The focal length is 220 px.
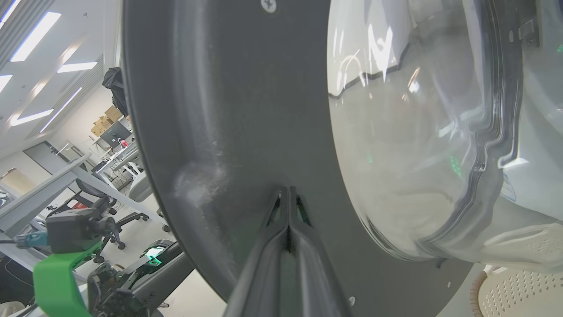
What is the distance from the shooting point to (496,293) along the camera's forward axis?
12.02 inches

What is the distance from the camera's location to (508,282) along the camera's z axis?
0.306m
